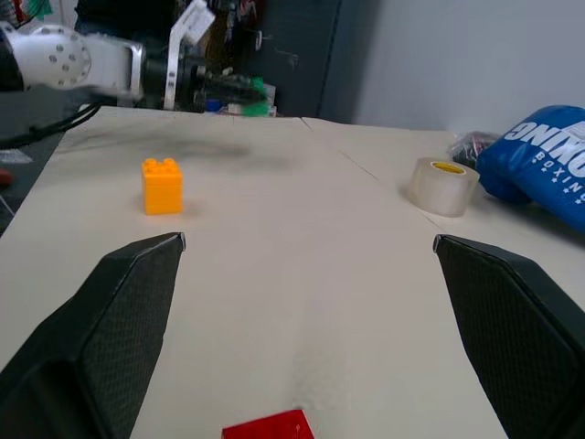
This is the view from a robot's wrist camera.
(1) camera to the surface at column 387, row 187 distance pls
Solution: Approximately 48.2 cm
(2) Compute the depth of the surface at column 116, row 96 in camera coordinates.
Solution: Approximately 39.6 cm
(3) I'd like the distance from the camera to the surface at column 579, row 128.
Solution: Approximately 44.9 cm
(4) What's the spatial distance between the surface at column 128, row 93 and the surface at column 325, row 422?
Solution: Approximately 37.4 cm
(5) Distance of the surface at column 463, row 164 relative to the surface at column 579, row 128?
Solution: Approximately 16.6 cm
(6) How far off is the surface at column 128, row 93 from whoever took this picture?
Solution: Approximately 39.2 cm
